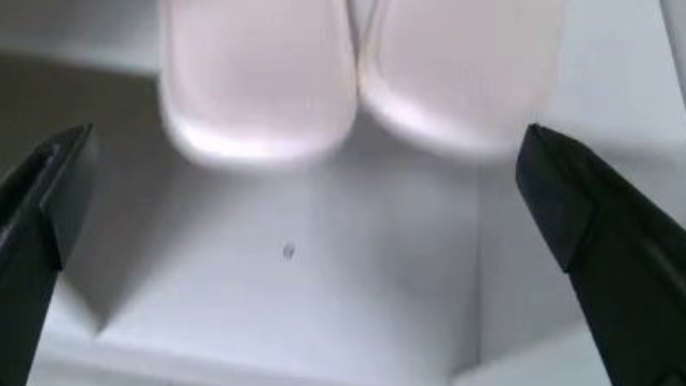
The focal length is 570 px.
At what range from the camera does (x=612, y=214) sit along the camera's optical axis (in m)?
0.101

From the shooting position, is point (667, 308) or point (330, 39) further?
point (330, 39)

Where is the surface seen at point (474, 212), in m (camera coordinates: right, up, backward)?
(0.096, -0.014, -0.440)

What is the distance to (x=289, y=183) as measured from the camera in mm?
429

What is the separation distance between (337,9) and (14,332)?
167mm

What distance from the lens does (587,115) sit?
0.751ft

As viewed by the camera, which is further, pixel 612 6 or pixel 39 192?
pixel 612 6

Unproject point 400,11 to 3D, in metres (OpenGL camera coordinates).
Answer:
(0.021, 0.068, -0.212)

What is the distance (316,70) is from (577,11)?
125mm

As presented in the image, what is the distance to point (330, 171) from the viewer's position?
1.436 ft

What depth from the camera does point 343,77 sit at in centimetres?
20.0

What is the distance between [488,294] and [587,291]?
0.302m

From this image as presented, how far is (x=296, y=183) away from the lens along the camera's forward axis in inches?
16.93

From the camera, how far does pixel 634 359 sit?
9.6 cm

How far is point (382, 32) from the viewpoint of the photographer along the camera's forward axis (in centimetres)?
20.7

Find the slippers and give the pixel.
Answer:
[261,16]
